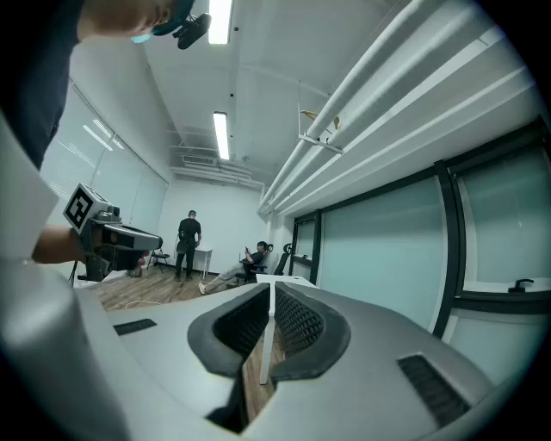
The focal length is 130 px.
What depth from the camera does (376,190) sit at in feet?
3.620

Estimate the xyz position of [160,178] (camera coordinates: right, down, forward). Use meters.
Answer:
(-2.998, -1.043, 2.660)

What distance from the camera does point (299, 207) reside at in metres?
2.242

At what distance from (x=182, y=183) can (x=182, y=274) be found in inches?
101.70

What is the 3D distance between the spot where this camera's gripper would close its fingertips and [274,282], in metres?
1.334

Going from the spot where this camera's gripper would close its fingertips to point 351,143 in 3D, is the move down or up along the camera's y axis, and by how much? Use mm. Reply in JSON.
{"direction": "up", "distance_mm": 712}

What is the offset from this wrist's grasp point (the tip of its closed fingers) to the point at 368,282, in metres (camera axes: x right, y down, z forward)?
(0.950, 0.588, 0.965)

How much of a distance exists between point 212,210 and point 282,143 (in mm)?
2598

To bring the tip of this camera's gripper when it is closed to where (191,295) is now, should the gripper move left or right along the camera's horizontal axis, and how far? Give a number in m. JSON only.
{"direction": "left", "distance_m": 1.485}

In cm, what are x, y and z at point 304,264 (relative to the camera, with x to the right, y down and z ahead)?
(55.7, 89.3, 240.1)

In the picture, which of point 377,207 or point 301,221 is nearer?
point 377,207

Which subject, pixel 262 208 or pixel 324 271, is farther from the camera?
pixel 262 208

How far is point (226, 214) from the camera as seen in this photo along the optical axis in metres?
3.632

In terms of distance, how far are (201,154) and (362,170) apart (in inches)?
153.58

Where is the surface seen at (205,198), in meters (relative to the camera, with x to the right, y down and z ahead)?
(-2.047, -0.588, 3.503)

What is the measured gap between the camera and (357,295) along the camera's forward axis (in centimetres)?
115.3

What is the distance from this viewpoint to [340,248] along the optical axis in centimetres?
158.0

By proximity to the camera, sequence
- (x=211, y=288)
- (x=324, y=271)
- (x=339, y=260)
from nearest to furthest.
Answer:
(x=339, y=260), (x=324, y=271), (x=211, y=288)

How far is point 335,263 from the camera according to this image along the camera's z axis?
5.313 ft

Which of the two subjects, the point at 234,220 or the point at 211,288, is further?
the point at 234,220

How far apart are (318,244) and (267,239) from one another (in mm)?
1672

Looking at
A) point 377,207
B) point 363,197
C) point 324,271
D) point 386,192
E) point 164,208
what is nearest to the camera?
point 386,192

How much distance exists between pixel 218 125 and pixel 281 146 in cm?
148.7

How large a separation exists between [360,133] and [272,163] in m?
2.877

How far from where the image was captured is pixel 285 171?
150.0cm

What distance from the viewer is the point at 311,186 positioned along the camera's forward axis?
5.867 ft

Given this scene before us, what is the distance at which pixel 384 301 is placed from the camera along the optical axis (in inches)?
33.46
